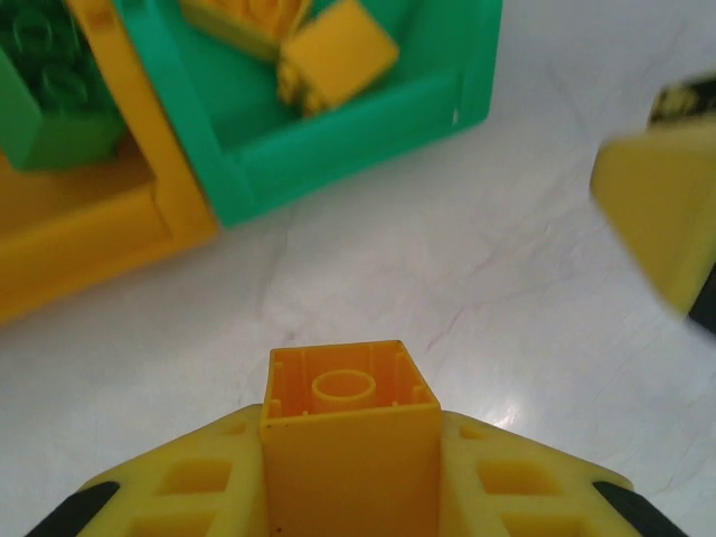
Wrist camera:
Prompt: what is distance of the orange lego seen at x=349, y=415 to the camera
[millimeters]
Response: 73 millimeters.

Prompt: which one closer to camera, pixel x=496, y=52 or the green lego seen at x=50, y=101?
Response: The green lego seen at x=50, y=101.

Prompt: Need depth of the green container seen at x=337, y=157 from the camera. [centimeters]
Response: 16.9 centimeters.

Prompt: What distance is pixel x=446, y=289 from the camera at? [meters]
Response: 0.211 meters.

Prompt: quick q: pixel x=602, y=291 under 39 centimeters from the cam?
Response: Yep.

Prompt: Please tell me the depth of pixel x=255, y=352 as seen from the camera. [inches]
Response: 7.7 inches.

